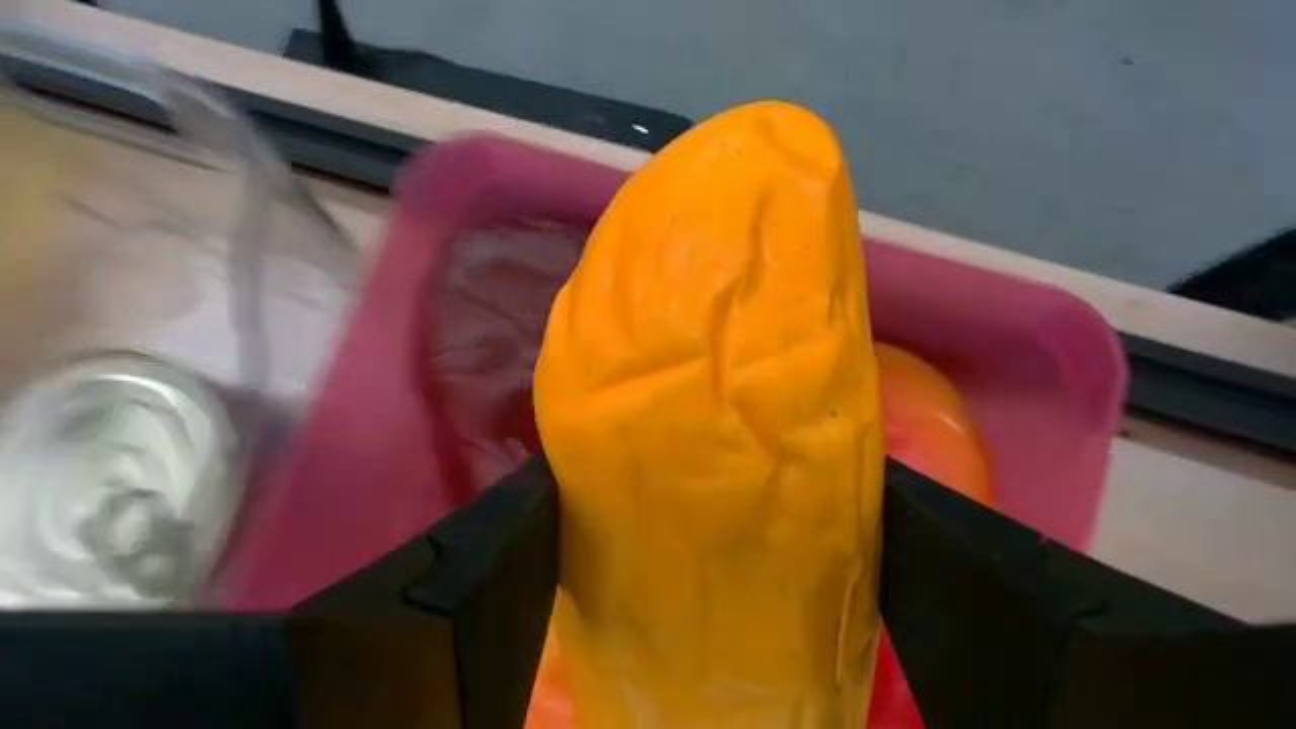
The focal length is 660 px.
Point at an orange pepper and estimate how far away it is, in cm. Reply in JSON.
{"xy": [713, 406], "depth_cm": 8.4}
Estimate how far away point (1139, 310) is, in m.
0.207
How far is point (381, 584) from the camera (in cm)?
6.3
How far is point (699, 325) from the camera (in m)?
0.086
